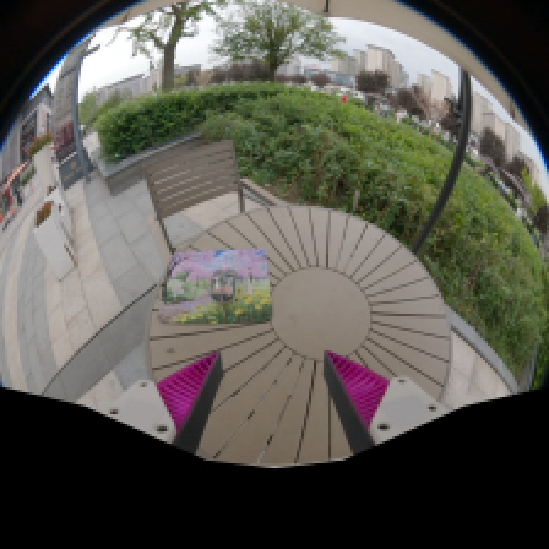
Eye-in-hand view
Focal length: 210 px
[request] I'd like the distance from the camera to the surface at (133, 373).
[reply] The camera is separated from the surface at (133, 373) by 98.7cm.
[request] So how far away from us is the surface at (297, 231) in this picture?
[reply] The camera is separated from the surface at (297, 231) by 66.2cm.
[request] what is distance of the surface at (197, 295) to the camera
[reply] The surface at (197, 295) appears at a camera distance of 48.9cm.
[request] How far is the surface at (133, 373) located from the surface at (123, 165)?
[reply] Between the surface at (133, 373) and the surface at (123, 165), the distance is 257.0cm.
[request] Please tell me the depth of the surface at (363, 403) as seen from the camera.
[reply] The distance from the camera to the surface at (363, 403) is 8.4cm.
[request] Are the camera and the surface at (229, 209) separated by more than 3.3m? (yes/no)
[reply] No
